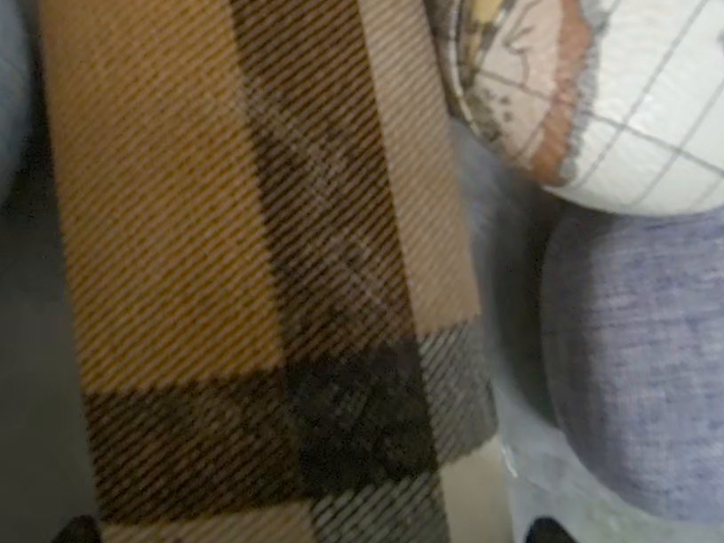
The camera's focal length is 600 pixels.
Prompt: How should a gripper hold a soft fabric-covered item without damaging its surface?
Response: Grip gently, without scraping

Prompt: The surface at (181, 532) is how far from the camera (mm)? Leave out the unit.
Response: 75

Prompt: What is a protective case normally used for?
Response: Storing and protecting belongings

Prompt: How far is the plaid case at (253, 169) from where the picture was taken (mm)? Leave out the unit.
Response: 74

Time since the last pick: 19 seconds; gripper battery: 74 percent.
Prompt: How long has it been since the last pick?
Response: 19 seconds

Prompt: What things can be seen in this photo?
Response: A plaid fabric-covered item, a bluish-purple fabric-covered item, a white item with a printed design, part of a blue-grey item, and dark gripper tips

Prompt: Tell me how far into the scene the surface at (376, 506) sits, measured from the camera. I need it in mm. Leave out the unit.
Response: 79

